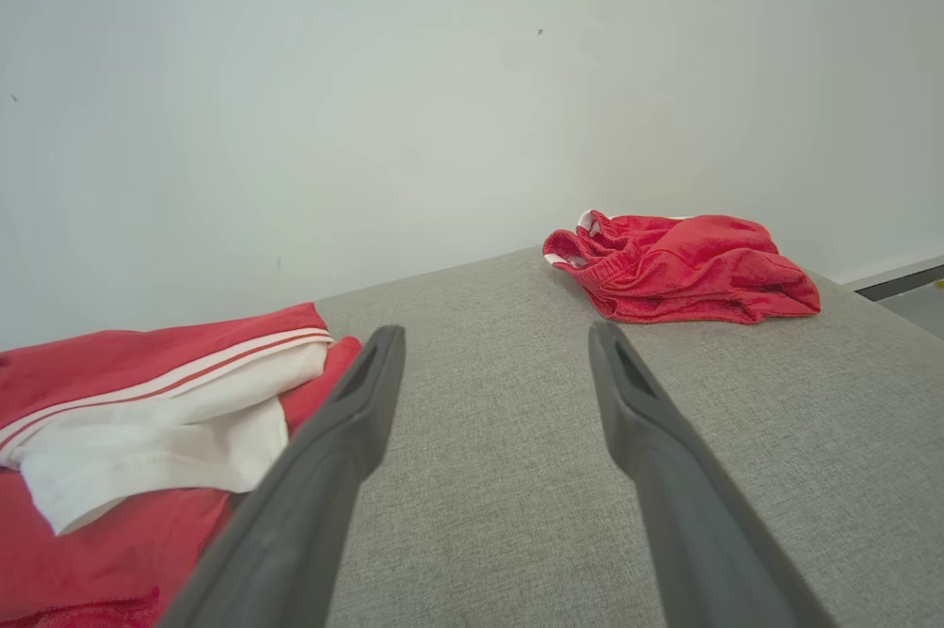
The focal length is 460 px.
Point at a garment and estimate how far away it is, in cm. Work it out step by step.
Pixel: (665, 269)
Edges: (552, 264), (805, 274)
Size in the image = sqrt((805 - 552)**2 + (274 - 264)**2) = 253 px
Actual size ~ 18.1 cm
Distance from the camera = focal length * actual size / size in the image = 460 * 18.1 / 253 = 32.9 cm
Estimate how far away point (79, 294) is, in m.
0.550
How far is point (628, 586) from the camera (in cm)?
18.2
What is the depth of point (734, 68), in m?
0.607
